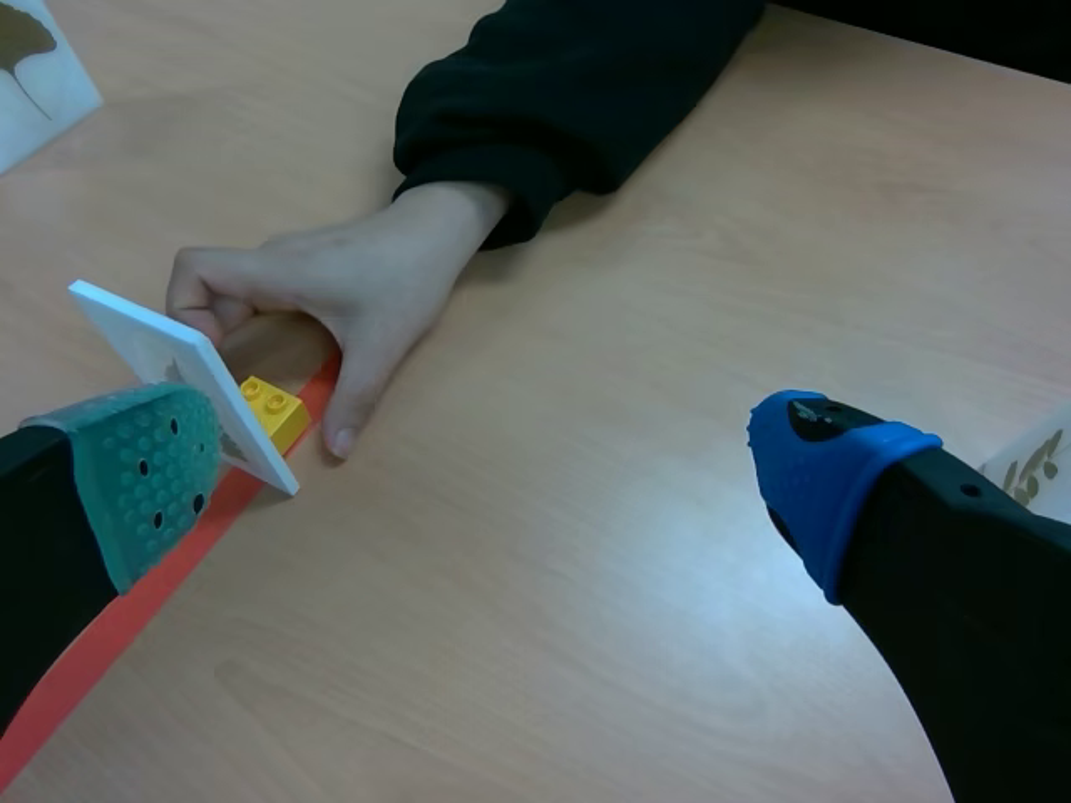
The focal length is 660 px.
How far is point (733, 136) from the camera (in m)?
0.464
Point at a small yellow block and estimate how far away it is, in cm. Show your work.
Pixel: (280, 410)
Opposite edges: (260, 380), (297, 438)
Span in the image = √((297 − 260)² + (438 − 380)²) = 69 px
Actual span ≈ 3.4 cm
Depth = focal length × actual span / span in the image = 660 × 3.4 / 69 = 32.5 cm
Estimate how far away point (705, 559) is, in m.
0.302
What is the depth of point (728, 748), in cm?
26.1
